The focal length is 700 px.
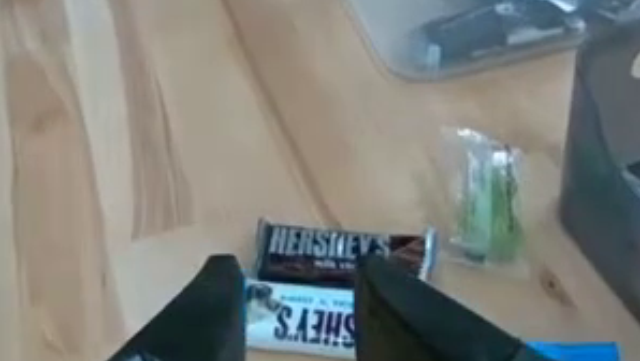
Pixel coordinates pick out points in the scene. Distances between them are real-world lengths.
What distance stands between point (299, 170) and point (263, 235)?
4.7 cm

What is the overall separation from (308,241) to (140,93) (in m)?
0.146

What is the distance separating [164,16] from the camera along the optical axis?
430 millimetres

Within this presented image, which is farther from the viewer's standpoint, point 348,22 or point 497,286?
point 348,22

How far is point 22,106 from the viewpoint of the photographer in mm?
381

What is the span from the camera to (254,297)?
11.16 inches

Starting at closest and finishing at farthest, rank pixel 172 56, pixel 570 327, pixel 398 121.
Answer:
pixel 570 327, pixel 398 121, pixel 172 56

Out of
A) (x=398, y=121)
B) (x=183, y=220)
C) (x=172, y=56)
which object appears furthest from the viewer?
(x=172, y=56)

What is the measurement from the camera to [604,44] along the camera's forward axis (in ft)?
0.882

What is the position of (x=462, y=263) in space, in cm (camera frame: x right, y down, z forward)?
(5.9, 3.5, 30.2)

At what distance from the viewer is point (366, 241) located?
0.300 m

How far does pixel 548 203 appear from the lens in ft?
1.054

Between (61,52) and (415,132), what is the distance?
219mm

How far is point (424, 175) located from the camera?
335 millimetres

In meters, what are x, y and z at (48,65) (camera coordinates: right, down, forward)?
(-0.163, -0.069, 0.404)

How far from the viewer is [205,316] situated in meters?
0.080

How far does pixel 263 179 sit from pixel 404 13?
13.5cm

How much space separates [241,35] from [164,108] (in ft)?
0.234

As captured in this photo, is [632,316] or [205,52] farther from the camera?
[205,52]

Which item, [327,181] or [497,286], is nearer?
[497,286]

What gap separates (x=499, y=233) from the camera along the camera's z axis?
30.2 cm

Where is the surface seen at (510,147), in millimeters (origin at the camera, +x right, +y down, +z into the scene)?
(88, -16, 338)

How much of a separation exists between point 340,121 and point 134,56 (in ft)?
0.441
